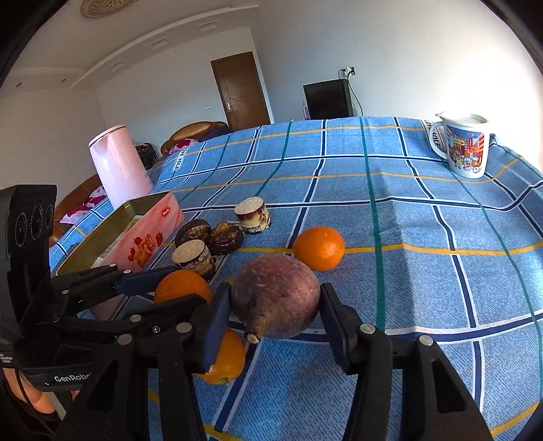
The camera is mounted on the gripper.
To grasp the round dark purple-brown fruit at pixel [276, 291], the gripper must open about 4.5 centimeters.
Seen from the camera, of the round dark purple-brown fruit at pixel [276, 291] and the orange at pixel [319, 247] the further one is the orange.
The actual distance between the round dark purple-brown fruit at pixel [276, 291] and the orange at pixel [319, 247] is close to 6.4 centimeters.
